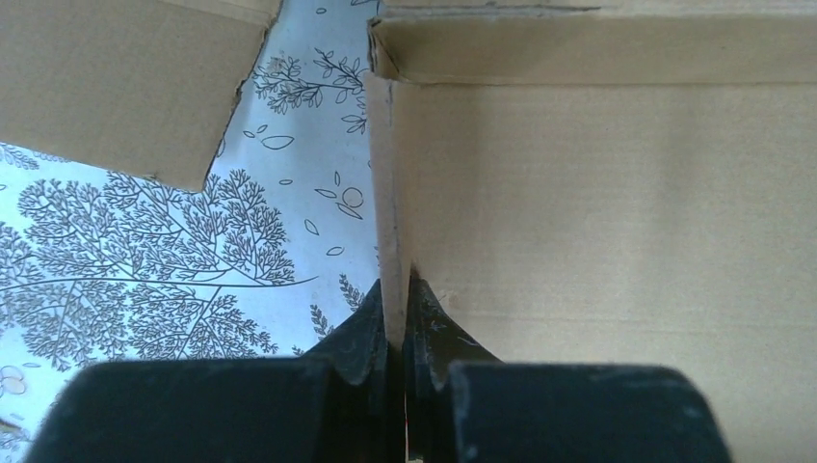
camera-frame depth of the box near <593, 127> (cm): 13.0
